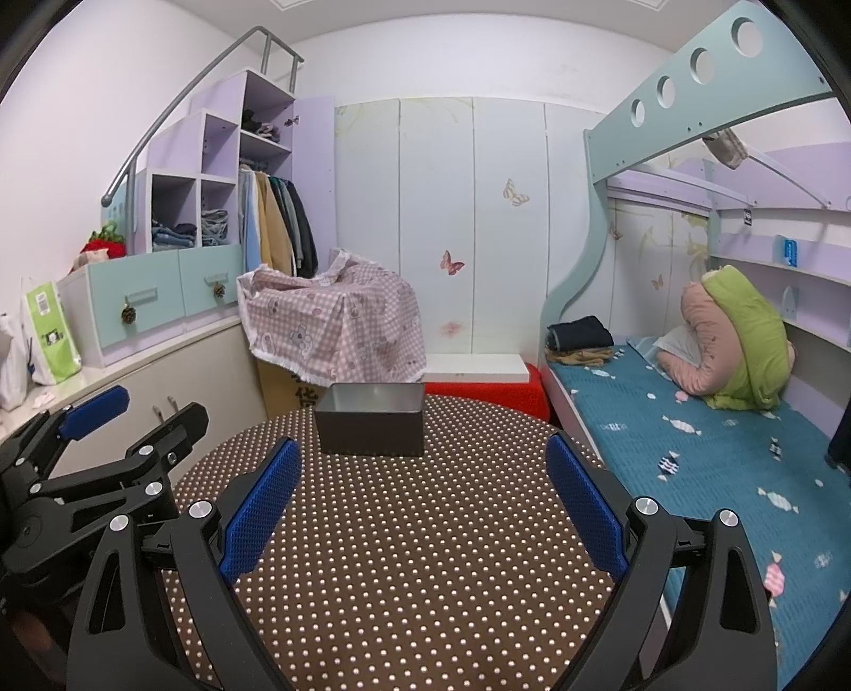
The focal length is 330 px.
The breadth of the dark grey box is about 14.3 centimetres.
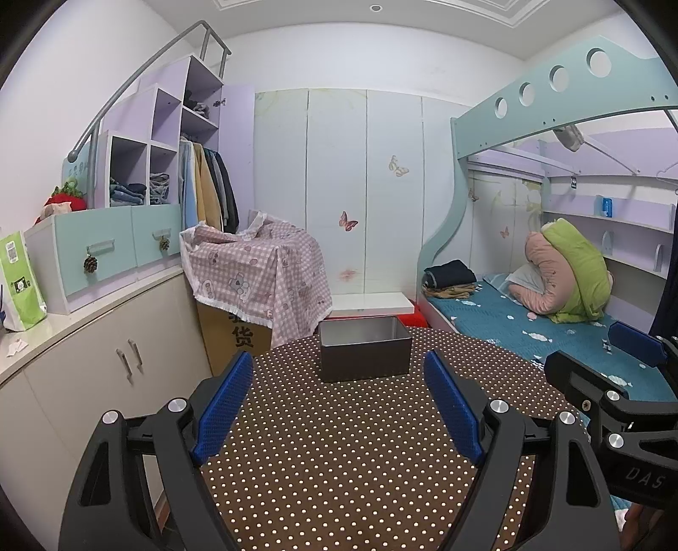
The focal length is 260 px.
The breadth of the box at (359, 349) is about 14.2 centimetres.
